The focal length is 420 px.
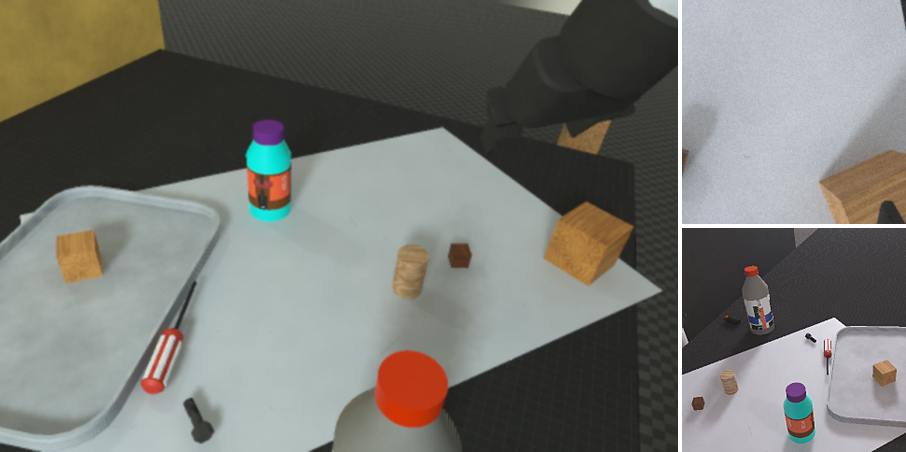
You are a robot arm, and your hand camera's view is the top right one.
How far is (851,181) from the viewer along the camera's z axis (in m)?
0.242

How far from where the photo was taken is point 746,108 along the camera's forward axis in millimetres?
261

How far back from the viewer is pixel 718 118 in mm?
258

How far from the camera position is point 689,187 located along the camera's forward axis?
0.256 meters
